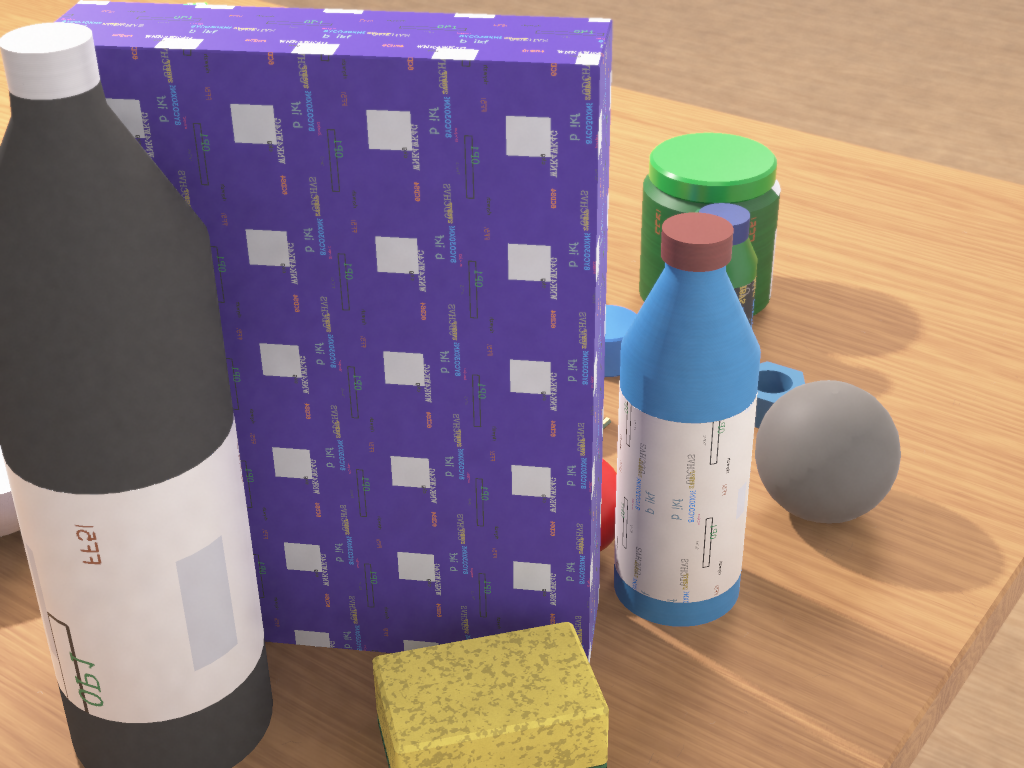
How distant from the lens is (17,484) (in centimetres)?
55.2

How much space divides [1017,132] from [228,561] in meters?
3.16

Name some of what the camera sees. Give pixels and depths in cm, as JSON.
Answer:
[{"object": "bottle", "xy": [121, 429], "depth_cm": 52.5}]

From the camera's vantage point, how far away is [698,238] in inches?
24.25

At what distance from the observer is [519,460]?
0.62 metres

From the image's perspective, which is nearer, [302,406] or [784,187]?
[302,406]

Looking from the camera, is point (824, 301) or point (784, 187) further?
point (784, 187)

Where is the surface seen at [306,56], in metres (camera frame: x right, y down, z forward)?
(-0.075, -0.119, 0.536)

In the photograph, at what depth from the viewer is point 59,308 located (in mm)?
496

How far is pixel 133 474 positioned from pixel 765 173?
489mm

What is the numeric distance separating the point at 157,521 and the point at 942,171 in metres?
0.78

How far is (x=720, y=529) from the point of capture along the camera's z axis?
67.6 centimetres

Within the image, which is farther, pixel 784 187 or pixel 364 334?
pixel 784 187

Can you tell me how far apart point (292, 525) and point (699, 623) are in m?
0.20

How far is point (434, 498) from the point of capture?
636 mm

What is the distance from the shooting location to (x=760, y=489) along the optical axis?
0.79m

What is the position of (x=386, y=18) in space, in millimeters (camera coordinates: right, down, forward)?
(-48, -140, 568)

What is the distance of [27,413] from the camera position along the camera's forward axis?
1.717 feet
